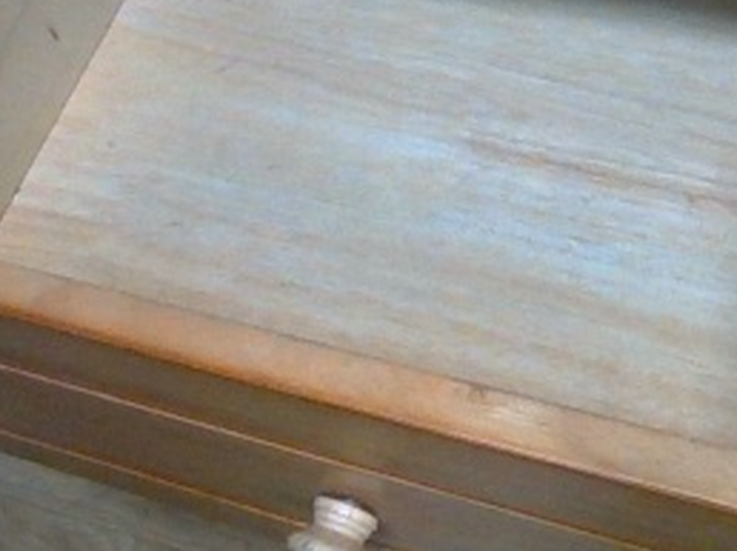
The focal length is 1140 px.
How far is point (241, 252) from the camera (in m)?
0.401
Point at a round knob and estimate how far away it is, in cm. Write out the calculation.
Position in the image: (329, 546)
Edges: (293, 535), (364, 543)
Apparent size = √((364 - 293)² + (543 - 535)²) = 71 px
Physical size ≈ 2.0 cm
Depth = focal length · physical size / apparent size = 1140 · 2.0 / 71 = 32.1 cm
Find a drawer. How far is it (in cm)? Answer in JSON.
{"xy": [552, 204], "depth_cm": 39.4}
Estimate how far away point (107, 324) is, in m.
0.275
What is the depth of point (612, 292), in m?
0.373
